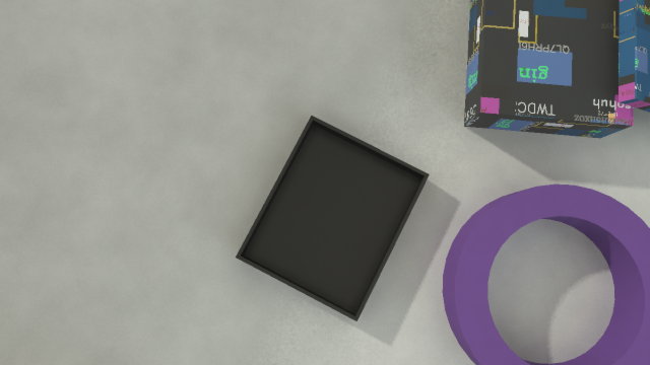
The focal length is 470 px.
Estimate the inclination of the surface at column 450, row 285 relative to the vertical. Roughly 1 deg.
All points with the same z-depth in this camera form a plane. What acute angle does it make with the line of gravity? Roughly 82 deg.
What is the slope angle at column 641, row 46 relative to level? Roughly 24 deg.
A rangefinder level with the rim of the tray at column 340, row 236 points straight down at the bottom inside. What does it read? Roughly 10 millimeters.
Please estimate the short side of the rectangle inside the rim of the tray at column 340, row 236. Roughly 66 millimeters.
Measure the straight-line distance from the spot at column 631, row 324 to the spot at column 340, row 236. Roughly 150 millimeters.
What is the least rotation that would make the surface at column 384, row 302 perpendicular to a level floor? Roughly 90 deg.
